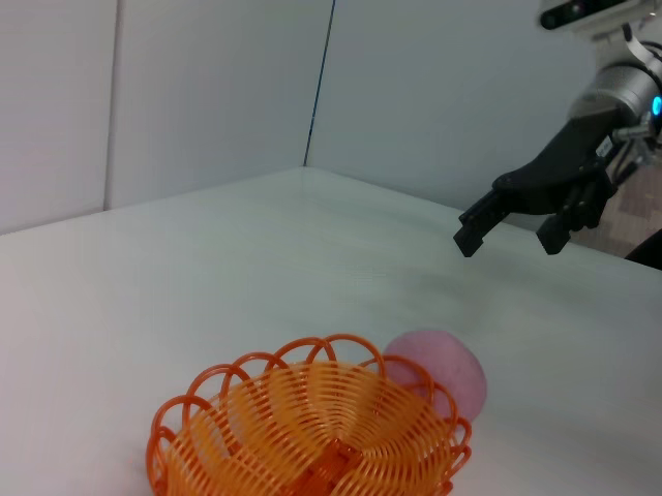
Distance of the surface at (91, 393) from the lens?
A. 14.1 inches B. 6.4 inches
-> A
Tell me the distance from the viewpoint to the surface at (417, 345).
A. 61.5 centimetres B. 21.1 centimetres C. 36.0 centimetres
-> C
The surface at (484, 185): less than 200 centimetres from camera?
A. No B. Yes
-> B
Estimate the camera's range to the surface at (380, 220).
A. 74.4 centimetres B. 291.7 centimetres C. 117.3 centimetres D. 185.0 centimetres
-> A
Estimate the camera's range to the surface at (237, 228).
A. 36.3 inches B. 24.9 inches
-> B
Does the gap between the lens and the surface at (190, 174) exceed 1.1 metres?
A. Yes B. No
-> B
